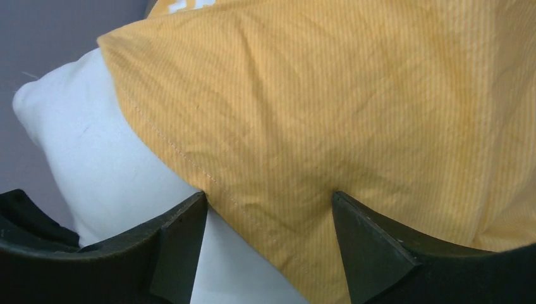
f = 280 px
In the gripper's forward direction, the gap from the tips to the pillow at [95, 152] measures 3.3 centimetres.
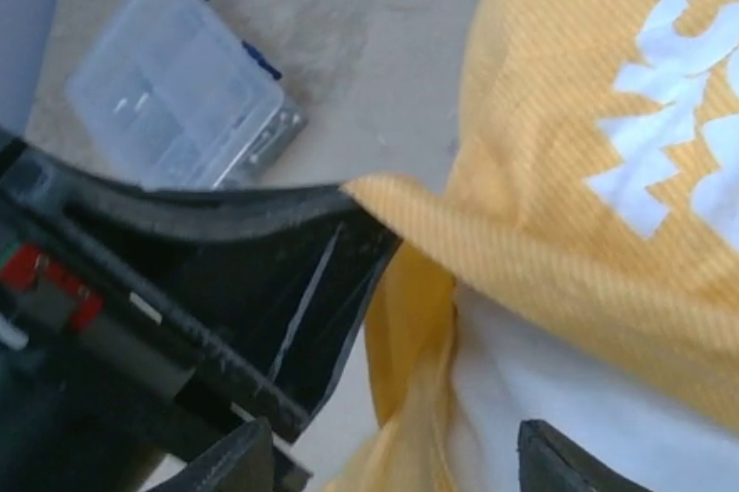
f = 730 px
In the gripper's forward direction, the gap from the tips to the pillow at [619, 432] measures 1.8 centimetres.
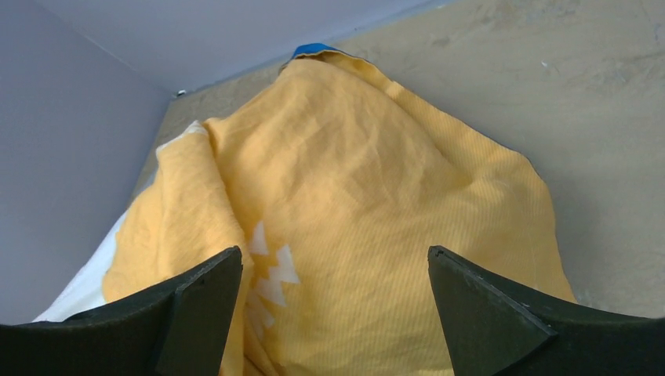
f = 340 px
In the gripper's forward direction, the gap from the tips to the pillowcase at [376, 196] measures 6.6 centimetres.
